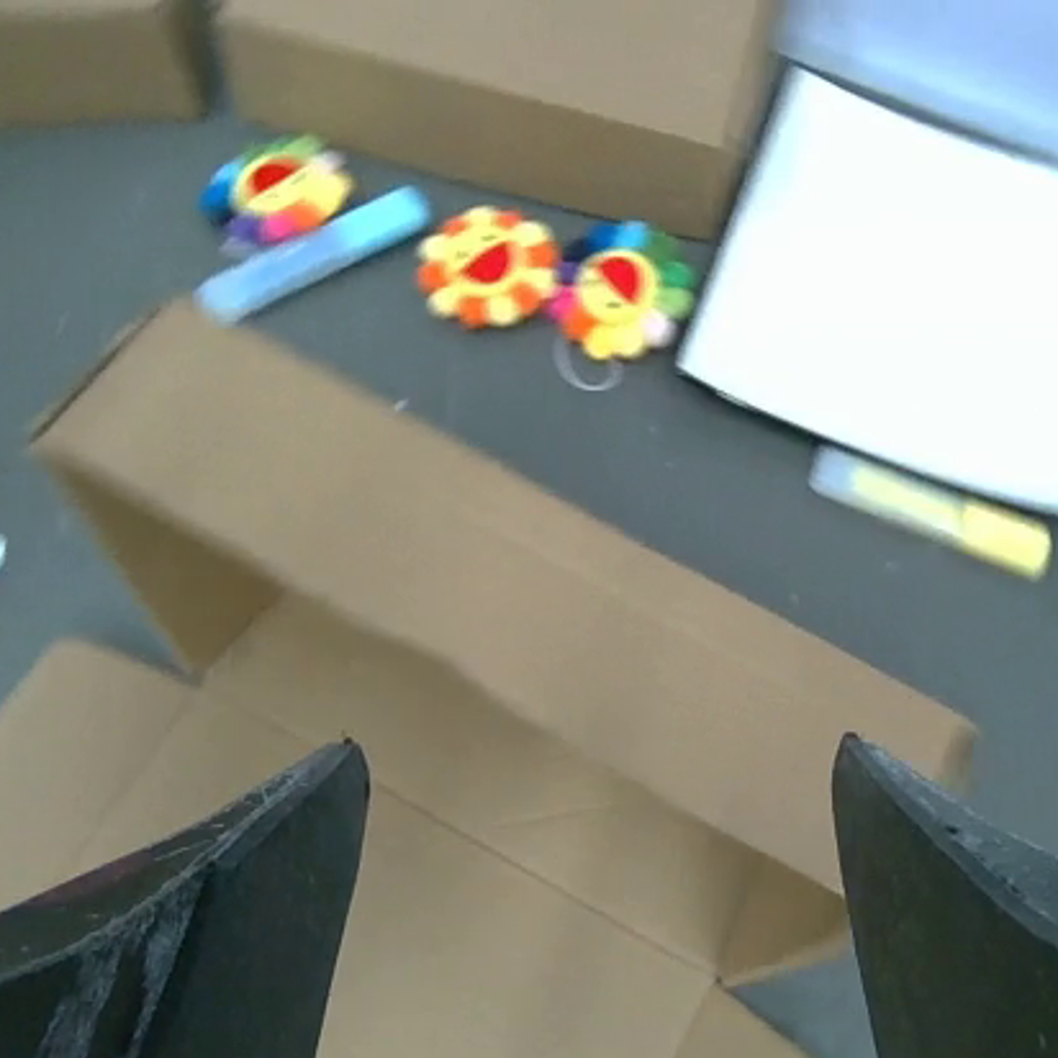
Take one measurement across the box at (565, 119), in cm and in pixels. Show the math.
Actual size ≈ 25.7 cm
Opposite edges: (258, 119), (756, 119)
Size in pixels = 756 − 258 = 498 px
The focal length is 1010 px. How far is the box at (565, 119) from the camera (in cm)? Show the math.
Depth = focal length × actual size ÷ size in pixels = 1010 × 25.7 ÷ 498 = 52.1 cm
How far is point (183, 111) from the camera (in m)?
0.519
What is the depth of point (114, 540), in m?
0.322
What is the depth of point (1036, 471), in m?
0.484
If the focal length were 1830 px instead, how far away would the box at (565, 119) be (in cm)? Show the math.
Depth = focal length × actual size ÷ size in pixels = 1830 × 25.7 ÷ 498 = 94.4 cm
